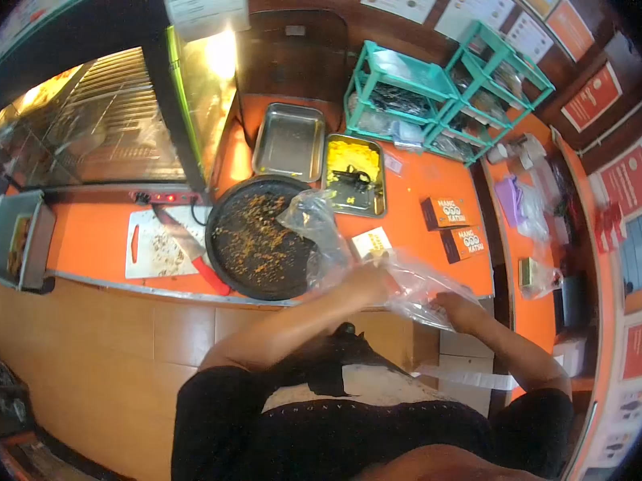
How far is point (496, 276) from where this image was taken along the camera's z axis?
3.737ft

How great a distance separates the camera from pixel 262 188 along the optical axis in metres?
0.700

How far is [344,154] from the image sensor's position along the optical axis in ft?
2.798

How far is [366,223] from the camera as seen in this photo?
76.7 cm

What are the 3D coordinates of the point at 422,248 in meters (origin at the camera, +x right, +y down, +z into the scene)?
(0.351, 0.028, 0.808)

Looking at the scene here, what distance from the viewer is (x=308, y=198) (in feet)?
2.117

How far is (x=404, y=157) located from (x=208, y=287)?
841mm

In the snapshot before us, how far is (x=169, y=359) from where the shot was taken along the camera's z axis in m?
1.219

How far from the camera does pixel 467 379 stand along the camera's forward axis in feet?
2.814

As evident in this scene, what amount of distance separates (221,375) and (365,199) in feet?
2.279

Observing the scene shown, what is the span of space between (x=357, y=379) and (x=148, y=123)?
0.531 m

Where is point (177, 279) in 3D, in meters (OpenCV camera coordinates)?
(-0.393, 0.107, 0.591)

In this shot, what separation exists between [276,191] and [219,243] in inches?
8.85

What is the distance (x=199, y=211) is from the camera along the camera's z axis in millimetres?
658

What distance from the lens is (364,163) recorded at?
2.756 ft

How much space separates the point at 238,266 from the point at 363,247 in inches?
13.64

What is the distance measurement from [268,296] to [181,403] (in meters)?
0.371

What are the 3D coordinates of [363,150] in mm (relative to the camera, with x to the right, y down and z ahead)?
(155, -329, 854)
